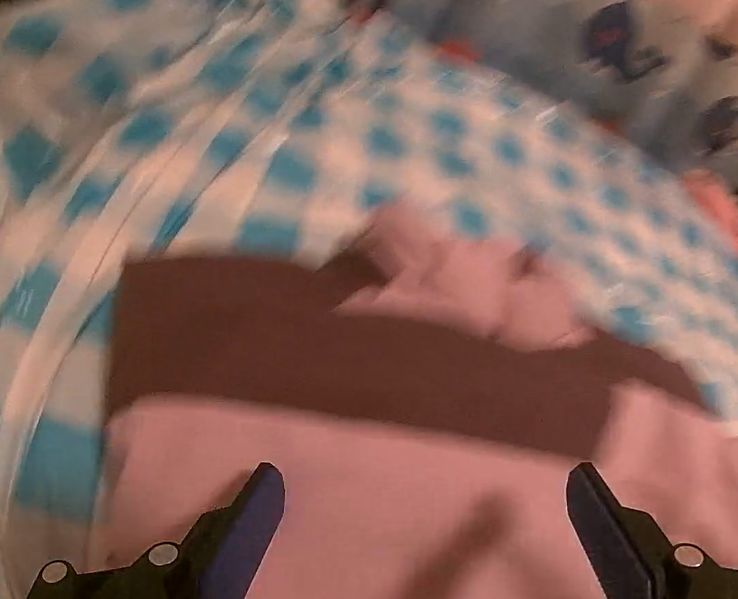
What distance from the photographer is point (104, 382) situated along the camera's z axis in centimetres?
21.1

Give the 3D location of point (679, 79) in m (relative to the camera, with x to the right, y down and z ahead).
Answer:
(0.754, -0.607, 0.761)

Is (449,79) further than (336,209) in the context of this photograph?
Yes

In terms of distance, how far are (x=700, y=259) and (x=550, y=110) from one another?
1.428ft

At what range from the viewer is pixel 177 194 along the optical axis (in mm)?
343

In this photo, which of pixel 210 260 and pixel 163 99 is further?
pixel 163 99

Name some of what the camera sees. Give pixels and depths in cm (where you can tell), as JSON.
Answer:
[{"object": "blue-and-white checked bed cover", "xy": [303, 136], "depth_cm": 46.9}, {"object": "large pink garment", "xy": [439, 568]}]

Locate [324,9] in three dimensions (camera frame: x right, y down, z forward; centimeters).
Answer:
(-8.6, -46.7, 56.1)

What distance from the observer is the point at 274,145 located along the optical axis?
439 millimetres

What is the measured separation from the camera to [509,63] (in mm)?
844

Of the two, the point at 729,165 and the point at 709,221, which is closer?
the point at 709,221

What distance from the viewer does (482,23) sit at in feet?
2.54

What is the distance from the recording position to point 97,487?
17.0 cm

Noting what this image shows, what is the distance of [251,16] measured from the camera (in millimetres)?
454

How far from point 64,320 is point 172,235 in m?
0.12

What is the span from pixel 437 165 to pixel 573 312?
0.29m

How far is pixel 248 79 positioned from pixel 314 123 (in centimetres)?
10.3

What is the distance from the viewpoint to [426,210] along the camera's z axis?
1.579 ft
